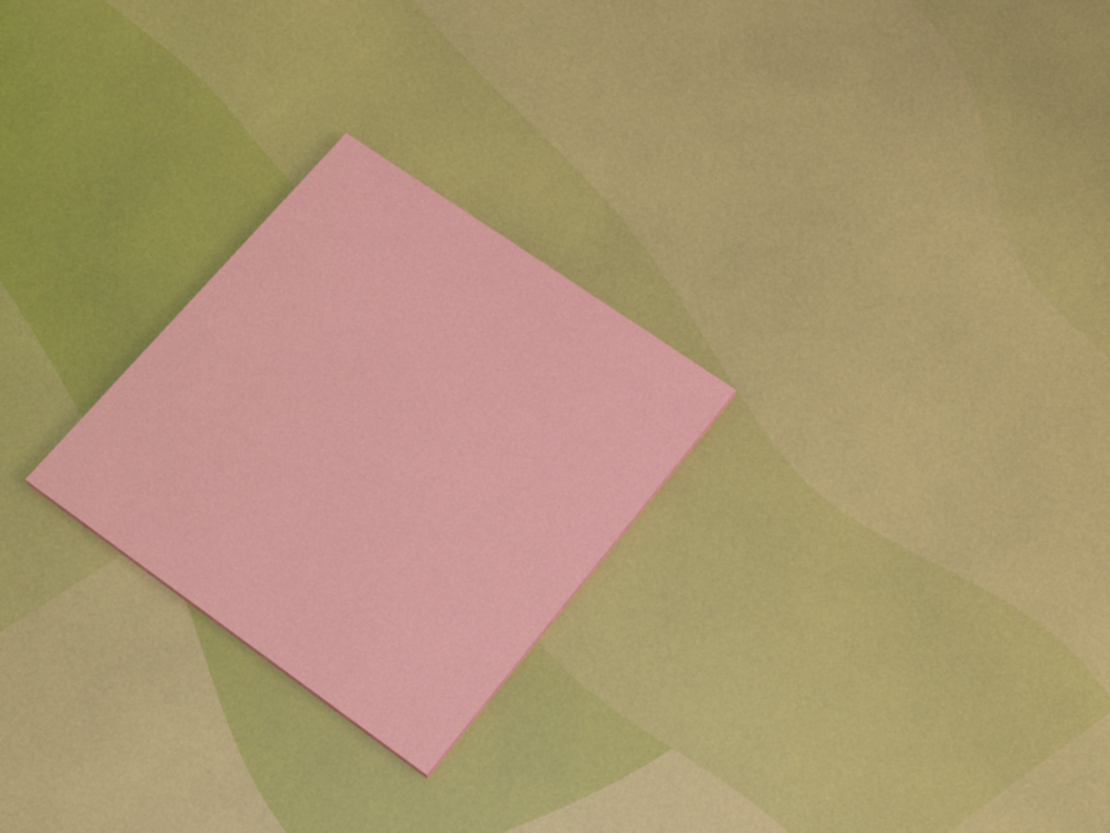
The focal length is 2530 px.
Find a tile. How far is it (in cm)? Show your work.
Position in the image: (383, 449)
Opposite edges: (193, 298), (582, 585)
Size in pixels = √((582 - 193)² + (585 - 298)²) = 483 px
Actual size ≈ 8.1 cm
Distance = focal length · actual size / size in pixels = 2530 · 8.1 / 483 = 42.4 cm
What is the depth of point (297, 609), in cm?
39.3
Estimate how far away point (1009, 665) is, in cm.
39.2
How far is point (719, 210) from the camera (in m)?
0.427
